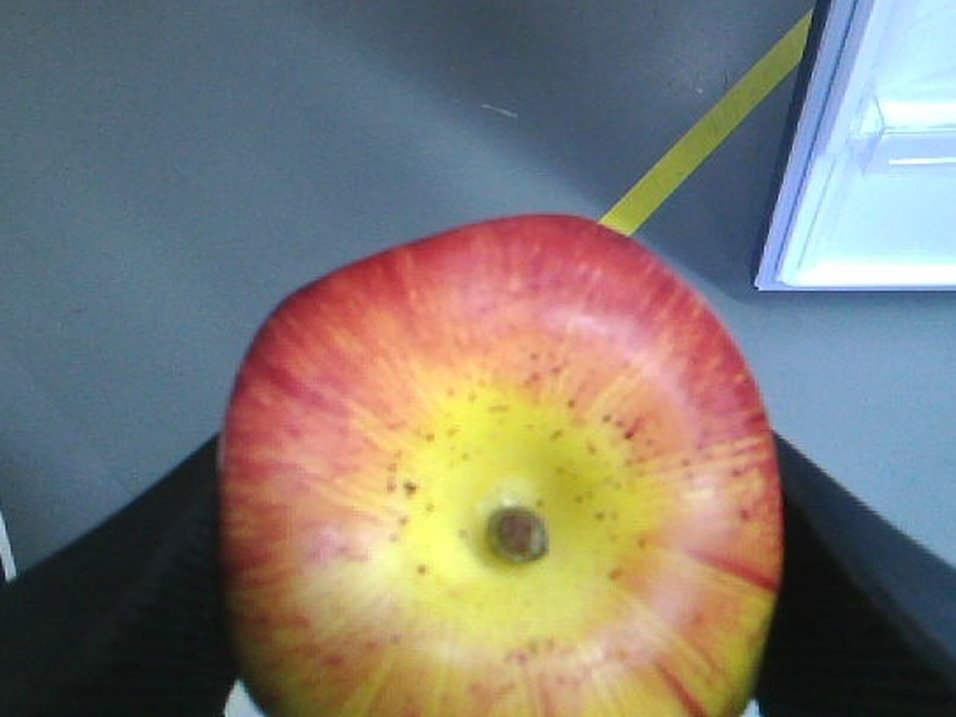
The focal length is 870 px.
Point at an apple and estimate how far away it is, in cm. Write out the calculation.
Location: (502, 471)
Edges: (220, 465), (777, 465)
Size in pixels = 777 - 220 = 557 px
Real size ≈ 6.3 cm
Distance from the camera = focal length * real size / size in pixels = 870 * 6.3 / 557 = 9.8 cm
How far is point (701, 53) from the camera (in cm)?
151.6
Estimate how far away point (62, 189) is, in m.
1.534
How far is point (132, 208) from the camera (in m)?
1.490
